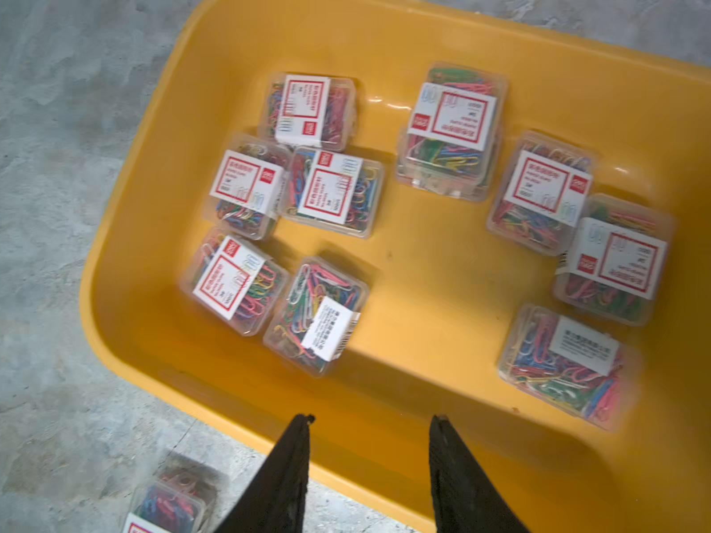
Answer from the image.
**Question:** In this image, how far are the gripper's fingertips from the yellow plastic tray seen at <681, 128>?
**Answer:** 23.8 centimetres

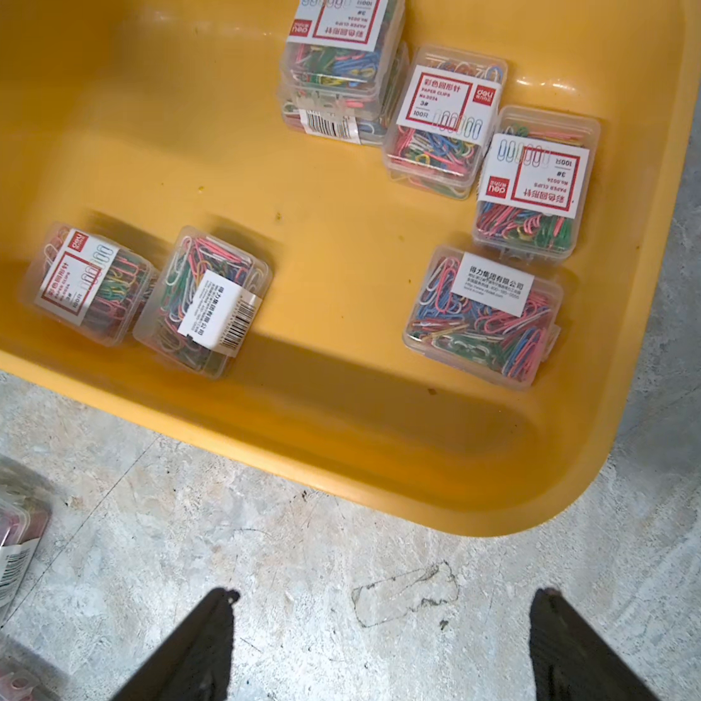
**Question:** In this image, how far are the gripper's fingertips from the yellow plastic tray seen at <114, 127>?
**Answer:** 32.7 centimetres

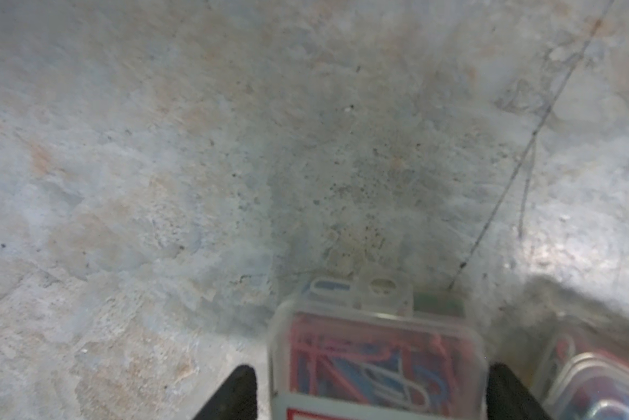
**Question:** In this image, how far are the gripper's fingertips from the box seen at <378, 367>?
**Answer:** 0.6 centimetres

